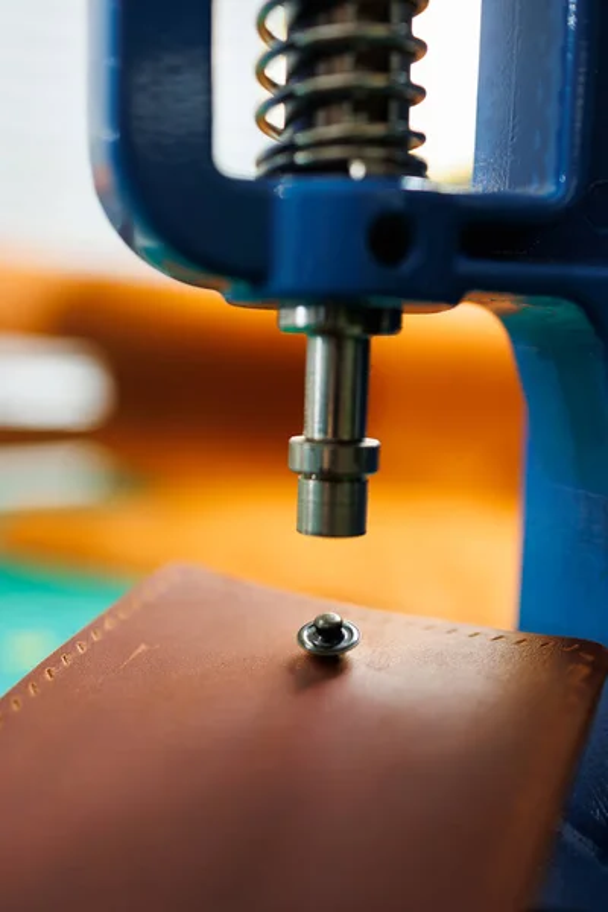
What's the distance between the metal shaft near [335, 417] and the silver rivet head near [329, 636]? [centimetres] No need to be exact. It's about 5 cm.
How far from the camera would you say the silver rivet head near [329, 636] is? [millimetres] About 255 mm.
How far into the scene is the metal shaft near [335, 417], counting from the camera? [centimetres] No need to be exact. Estimated at 22 cm.
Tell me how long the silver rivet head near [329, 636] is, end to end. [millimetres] Roughly 11 mm at its longest.
